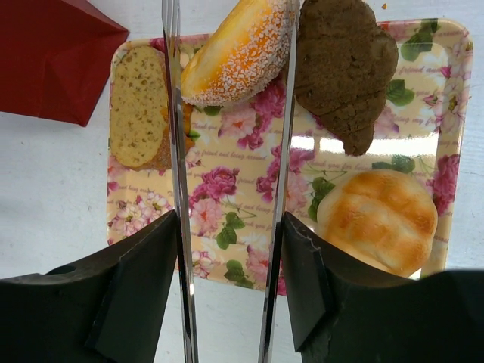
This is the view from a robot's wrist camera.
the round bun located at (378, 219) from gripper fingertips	99 mm.
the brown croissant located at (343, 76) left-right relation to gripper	Right.
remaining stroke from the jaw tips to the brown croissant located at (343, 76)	94 mm.
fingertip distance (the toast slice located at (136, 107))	174 mm.
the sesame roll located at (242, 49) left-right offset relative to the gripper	Right by 6 mm.
